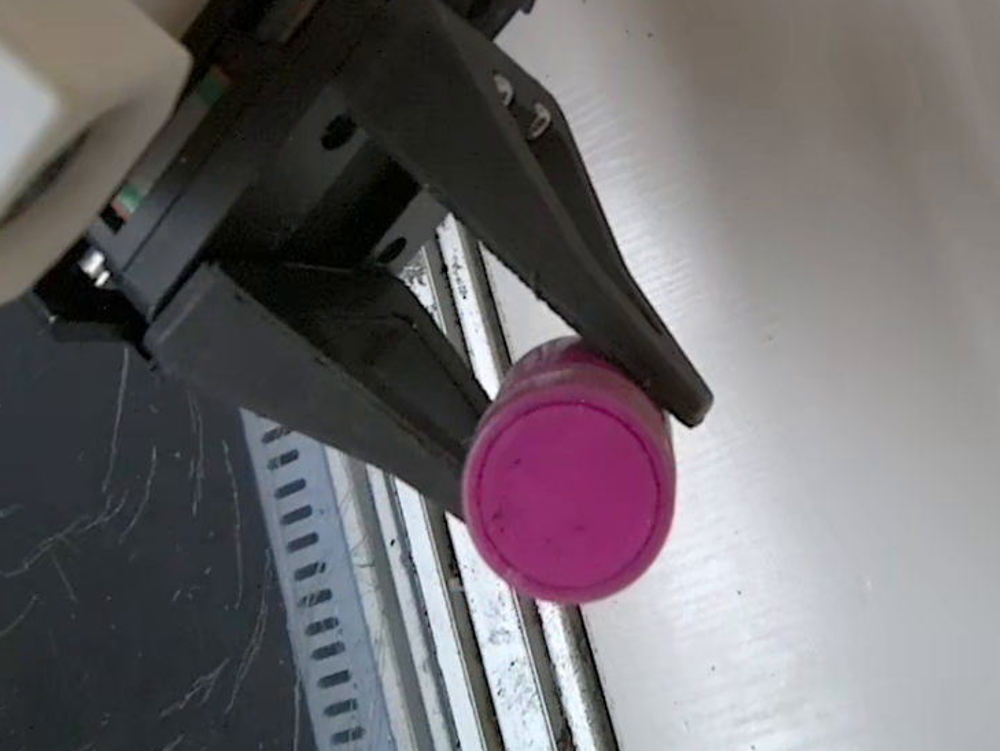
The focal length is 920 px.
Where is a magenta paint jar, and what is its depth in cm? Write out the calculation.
Position in the image: (574, 471)
Endpoints: (509, 584), (633, 383)
Apparent span = √((633 − 509)² + (584 − 383)²) = 236 px
Actual span ≈ 3.5 cm
Distance from the camera = focal length × actual span ÷ apparent span = 920 × 3.5 ÷ 236 = 13.6 cm
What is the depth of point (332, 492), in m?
0.38
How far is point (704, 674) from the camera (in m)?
0.32
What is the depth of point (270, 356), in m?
0.16
